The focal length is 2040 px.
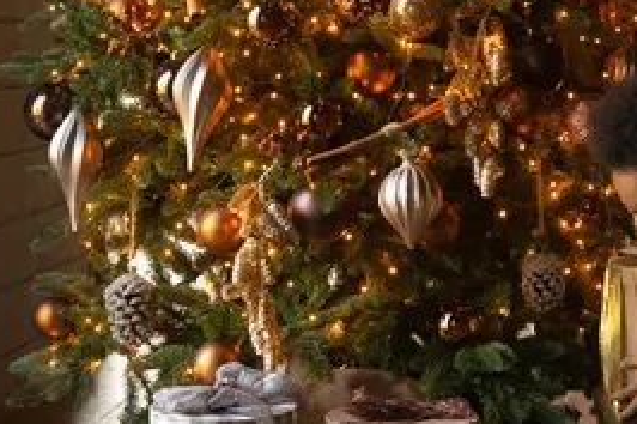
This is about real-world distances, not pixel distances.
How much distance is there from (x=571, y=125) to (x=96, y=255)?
920 millimetres

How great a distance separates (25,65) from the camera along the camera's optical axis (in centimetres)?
373

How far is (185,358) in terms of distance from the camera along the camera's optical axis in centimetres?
374

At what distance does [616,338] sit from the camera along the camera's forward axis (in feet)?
11.1

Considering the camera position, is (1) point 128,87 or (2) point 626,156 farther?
(1) point 128,87

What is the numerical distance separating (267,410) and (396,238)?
617 mm

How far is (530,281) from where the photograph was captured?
3.59 meters

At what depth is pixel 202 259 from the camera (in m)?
3.75

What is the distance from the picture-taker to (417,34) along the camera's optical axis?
349cm

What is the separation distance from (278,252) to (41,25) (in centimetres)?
163

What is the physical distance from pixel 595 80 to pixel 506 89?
307 millimetres

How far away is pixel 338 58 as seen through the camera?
12.0ft

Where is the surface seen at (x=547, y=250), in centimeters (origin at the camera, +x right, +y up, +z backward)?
(42, -7, -370)

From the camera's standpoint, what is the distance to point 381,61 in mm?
3593

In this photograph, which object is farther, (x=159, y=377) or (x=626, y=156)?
(x=159, y=377)

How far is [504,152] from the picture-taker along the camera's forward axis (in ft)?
11.7

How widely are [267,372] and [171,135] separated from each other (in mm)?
505

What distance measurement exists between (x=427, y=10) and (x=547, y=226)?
52 cm

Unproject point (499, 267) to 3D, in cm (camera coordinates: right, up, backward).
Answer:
(33, -10, -375)

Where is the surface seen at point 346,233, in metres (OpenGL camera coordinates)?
(0.05, -0.04, -3.59)
